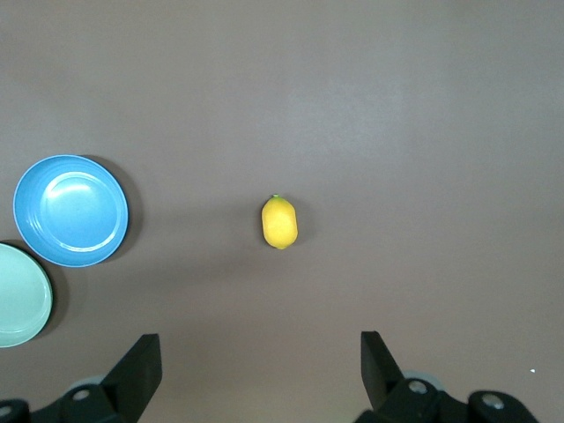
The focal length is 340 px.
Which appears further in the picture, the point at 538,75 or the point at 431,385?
the point at 538,75

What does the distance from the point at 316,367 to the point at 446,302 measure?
0.274 meters

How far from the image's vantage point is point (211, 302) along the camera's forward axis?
63.6cm

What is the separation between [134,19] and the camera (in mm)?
559

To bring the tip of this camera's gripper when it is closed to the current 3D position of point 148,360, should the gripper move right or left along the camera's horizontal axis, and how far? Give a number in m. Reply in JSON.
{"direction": "left", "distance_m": 0.043}

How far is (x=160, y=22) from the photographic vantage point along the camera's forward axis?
22.04 inches

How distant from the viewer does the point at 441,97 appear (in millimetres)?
575

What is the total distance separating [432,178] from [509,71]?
8.48 inches

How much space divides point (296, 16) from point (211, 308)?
53.3 cm

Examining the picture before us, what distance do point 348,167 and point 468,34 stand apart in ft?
0.960

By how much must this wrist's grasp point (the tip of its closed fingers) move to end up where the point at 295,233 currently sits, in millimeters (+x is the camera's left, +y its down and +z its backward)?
(-30, -25, -397)

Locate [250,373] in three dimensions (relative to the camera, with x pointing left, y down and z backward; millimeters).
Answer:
(65, 311, -658)

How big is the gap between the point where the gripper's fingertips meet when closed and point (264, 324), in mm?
502

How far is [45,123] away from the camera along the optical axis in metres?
0.586

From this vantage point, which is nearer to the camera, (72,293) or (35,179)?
(35,179)

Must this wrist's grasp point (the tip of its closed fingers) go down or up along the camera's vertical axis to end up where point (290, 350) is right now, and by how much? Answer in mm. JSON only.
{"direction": "down", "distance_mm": 203}

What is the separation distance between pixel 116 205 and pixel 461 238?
61.8cm

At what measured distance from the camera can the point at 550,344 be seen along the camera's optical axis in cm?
64.5

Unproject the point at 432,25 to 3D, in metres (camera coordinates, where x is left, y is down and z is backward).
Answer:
(-0.245, -0.309, -0.558)

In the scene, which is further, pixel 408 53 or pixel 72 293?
pixel 72 293

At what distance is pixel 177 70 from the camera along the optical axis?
22.49 inches

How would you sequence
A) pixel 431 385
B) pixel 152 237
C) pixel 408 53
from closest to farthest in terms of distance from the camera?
pixel 431 385, pixel 408 53, pixel 152 237

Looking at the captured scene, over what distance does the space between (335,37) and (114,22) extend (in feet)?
1.206

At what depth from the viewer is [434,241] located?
24.20 inches

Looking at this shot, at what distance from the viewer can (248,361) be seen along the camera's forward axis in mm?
654

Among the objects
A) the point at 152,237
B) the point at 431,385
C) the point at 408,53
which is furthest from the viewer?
the point at 152,237

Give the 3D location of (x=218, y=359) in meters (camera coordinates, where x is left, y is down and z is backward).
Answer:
(0.127, 0.283, -0.654)
